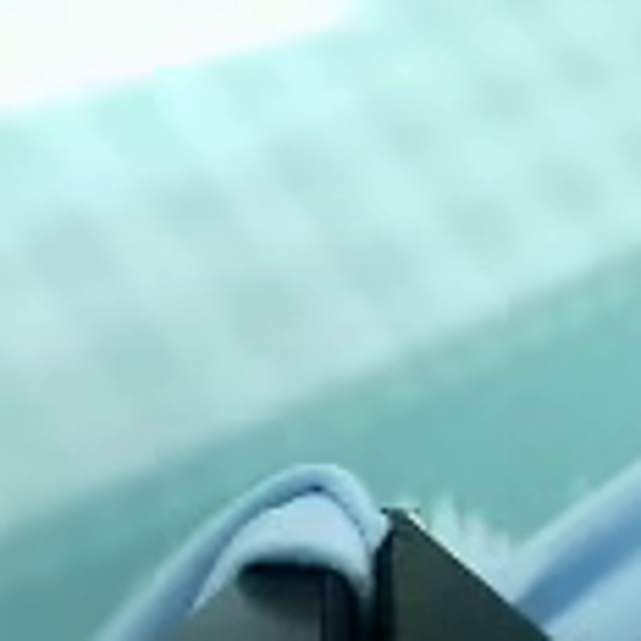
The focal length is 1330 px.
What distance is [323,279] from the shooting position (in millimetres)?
693

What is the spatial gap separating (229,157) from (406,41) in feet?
0.48

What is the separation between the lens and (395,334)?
689 mm

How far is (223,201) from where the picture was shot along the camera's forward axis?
0.70 m

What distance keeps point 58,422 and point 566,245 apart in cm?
30.9

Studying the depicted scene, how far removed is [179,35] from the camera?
0.74 m

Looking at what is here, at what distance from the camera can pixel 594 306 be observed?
2.420 ft

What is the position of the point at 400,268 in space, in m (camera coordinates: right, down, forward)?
(0.043, -0.028, 0.712)

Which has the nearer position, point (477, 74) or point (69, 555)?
point (69, 555)

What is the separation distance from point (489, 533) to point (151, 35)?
32.5 cm

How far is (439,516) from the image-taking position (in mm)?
643

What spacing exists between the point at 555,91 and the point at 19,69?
31.7 cm

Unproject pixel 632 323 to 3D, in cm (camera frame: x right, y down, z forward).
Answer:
(17.6, 0.2, 74.1)

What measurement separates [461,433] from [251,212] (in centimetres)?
16.0

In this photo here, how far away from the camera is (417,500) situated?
2.112 ft

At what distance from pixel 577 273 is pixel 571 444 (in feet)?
0.35

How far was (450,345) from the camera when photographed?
696 millimetres

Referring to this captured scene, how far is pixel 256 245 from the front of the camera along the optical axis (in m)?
0.69

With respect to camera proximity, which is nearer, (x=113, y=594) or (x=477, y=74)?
(x=113, y=594)

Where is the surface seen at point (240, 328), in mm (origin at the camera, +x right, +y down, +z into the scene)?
(-40, 4, 663)
